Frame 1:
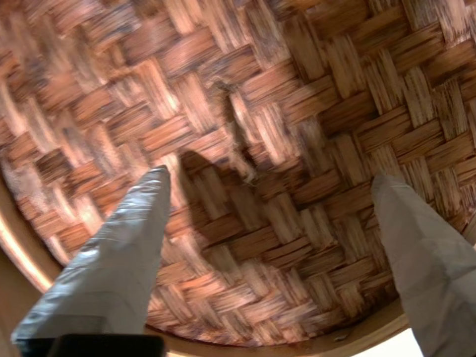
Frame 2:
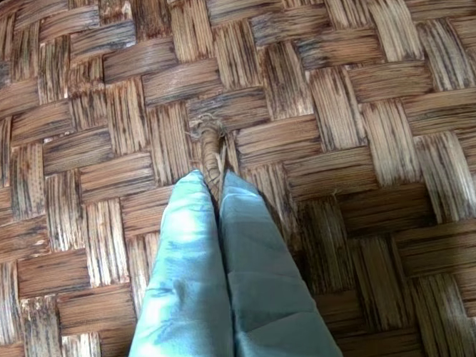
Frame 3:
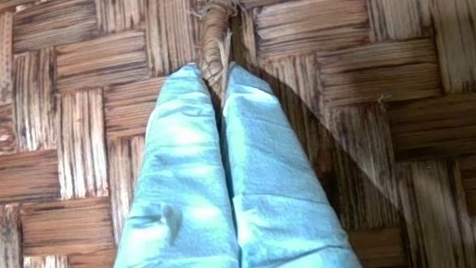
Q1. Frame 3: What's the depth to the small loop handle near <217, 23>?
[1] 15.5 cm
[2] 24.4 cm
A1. 1

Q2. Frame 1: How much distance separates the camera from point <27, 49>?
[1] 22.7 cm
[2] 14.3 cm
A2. 2

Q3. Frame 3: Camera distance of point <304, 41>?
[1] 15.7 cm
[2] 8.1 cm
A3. 1

